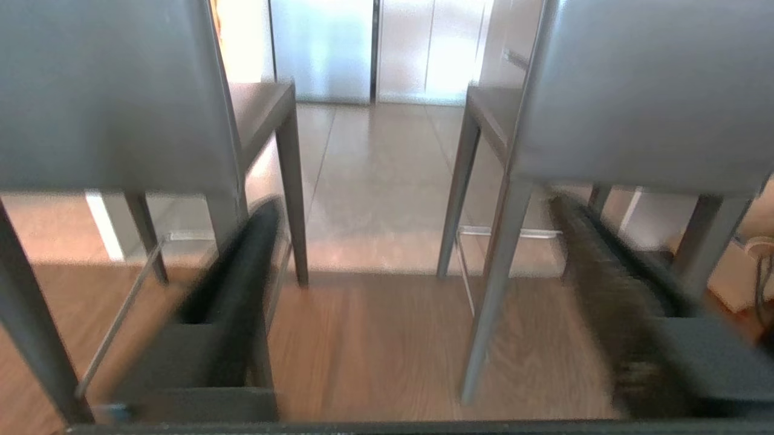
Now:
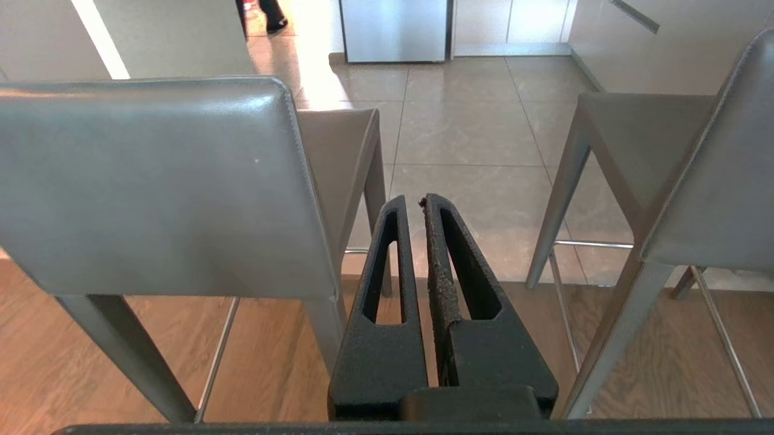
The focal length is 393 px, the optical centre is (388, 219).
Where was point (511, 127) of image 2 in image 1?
[428, 155]
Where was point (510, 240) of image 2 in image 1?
[423, 240]
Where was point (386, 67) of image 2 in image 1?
[315, 104]
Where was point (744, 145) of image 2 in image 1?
[557, 59]
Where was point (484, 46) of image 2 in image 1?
[405, 93]
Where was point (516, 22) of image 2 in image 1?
[433, 72]
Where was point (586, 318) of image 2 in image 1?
hidden
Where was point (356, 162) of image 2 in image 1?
[268, 109]
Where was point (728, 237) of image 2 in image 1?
[563, 147]
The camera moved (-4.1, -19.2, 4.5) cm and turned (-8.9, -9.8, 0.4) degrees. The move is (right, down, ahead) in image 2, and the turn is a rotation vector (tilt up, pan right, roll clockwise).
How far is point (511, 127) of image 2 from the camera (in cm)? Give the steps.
Same point in image 1: (428, 155)
Lens distortion: small
Corrected for the turn = (428, 155) rotated by (8.9, 9.8, -0.4) degrees = (500, 86)
Shift in y = 86 - 127 = -41 px
Pixels from centre = 86 - 219 = -133 px
Depth = (focal length * move down - pixels from centre * move ahead) / shift = (393 * (-19.2) - (-133) * 4.5) / (-41) = (-7545.6 - (-598.5)) / (-41) = -6947.1 / (-41) = 169.4 cm
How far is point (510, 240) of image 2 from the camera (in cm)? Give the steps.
Same point in image 1: (423, 240)
Lens distortion: small
Corrected for the turn = (423, 240) rotated by (8.9, 9.8, -0.4) degrees = (493, 178)
Shift in y = 178 - 240 = -62 px
Pixels from centre = 178 - 219 = -41 px
Depth = (focal length * move down - pixels from centre * move ahead) / shift = (393 * (-19.2) - (-41) * 4.5) / (-62) = (-7545.6 - (-184.5)) / (-62) = -7361.1 / (-62) = 118.7 cm
